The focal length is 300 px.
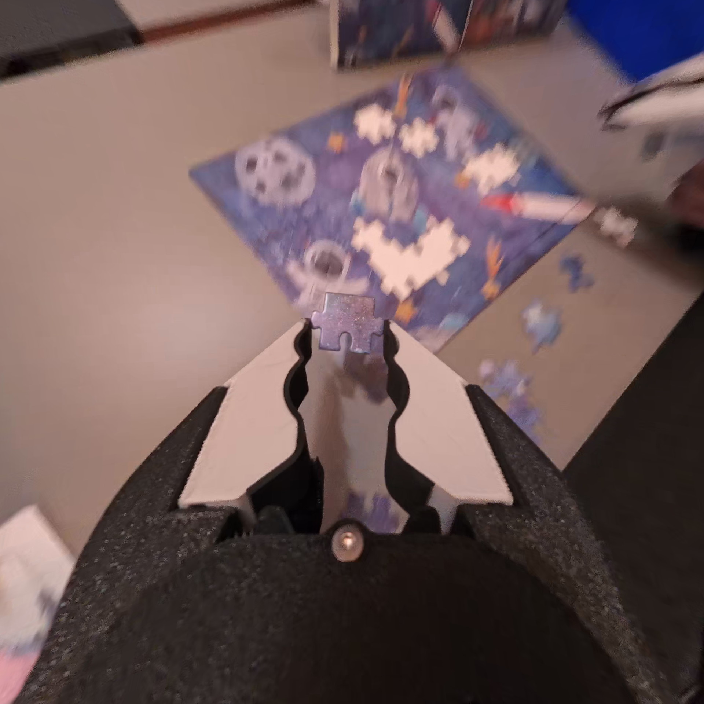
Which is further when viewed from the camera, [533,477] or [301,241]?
[301,241]

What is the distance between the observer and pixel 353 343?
14.9 centimetres

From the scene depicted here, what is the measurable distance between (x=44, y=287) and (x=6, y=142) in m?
0.110

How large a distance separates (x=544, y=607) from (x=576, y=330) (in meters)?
0.266

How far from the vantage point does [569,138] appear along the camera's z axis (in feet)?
1.027

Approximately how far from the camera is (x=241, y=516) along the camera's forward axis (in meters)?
0.062

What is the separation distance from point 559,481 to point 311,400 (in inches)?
5.70

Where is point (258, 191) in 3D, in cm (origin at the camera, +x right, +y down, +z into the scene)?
(-7.0, -12.1, 22.2)

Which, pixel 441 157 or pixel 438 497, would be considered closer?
pixel 438 497

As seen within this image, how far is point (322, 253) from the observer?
0.721ft

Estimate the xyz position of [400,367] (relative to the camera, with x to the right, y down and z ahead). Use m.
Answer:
(0.017, 0.006, 0.102)

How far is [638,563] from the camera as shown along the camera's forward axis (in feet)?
0.592

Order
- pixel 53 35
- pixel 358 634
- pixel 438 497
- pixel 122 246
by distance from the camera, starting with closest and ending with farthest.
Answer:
pixel 358 634, pixel 438 497, pixel 122 246, pixel 53 35

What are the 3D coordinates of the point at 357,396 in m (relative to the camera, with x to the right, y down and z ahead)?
(0.004, 0.030, 0.198)

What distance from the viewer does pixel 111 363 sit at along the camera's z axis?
17.3cm

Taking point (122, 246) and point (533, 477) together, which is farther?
point (122, 246)

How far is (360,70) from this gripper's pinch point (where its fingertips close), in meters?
0.280

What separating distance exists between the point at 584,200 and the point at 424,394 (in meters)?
0.333

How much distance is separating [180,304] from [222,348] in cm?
3.9

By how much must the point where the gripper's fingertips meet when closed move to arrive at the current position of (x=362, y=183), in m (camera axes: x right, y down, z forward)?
(0.009, -0.125, 0.091)

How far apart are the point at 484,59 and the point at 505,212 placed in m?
0.198

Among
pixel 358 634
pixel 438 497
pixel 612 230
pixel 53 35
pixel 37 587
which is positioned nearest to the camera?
pixel 358 634

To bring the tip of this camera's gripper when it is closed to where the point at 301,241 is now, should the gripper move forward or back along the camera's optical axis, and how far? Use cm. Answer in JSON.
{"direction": "forward", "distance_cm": 6.6}

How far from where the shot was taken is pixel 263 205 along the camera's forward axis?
0.723 ft

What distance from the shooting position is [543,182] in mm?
287

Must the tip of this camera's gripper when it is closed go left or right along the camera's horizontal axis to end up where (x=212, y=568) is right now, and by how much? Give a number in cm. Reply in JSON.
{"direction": "left", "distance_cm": 2.3}

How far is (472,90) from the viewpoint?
302 mm
